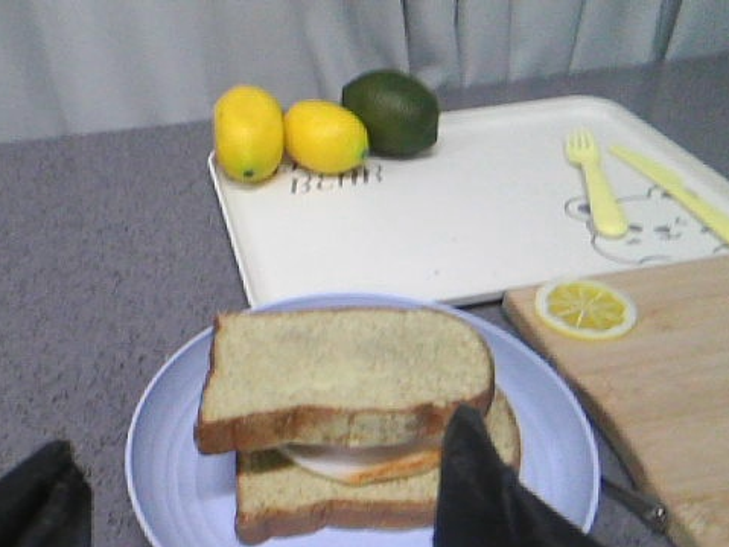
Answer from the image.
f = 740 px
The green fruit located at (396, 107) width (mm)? 58 millimeters
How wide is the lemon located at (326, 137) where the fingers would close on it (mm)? 67 millimeters
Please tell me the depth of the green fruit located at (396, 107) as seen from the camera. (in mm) 606 millimeters
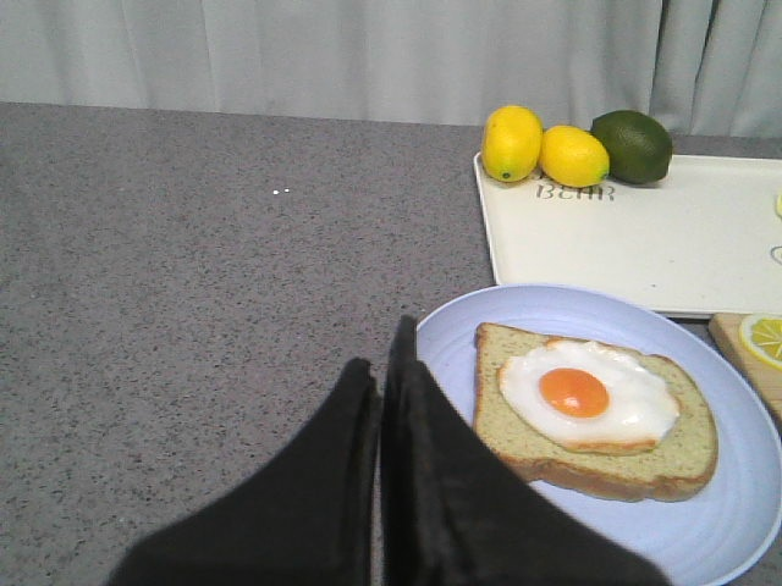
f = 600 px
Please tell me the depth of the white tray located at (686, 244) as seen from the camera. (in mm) 550 millimeters
